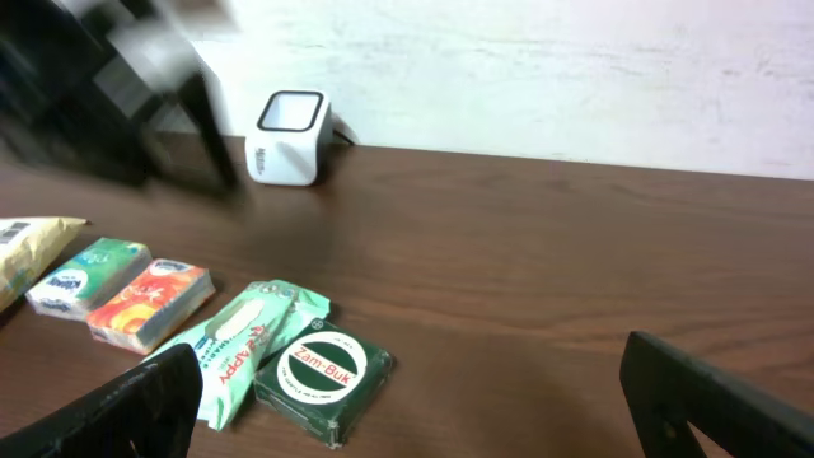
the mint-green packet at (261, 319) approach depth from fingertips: 15.8 cm.
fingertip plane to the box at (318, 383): 11.6 cm.
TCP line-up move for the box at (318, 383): 5.2 cm to the left and 11.9 cm down.
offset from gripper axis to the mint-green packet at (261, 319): 9.8 cm to the left and 10.4 cm down.
